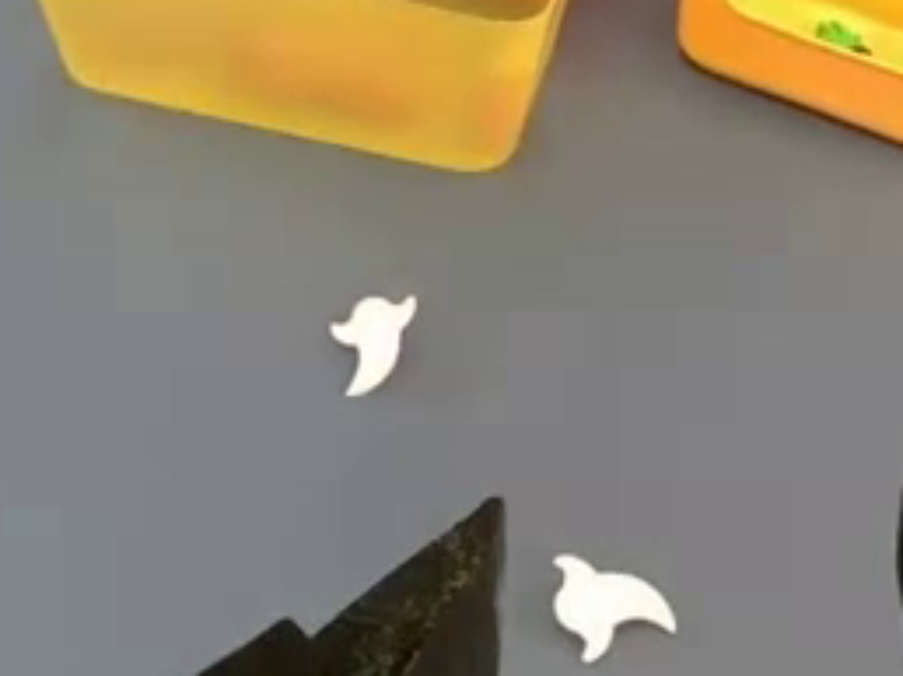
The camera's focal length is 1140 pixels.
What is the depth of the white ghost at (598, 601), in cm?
28.8
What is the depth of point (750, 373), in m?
0.36
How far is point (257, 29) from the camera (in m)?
0.38
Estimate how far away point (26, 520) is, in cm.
28.2
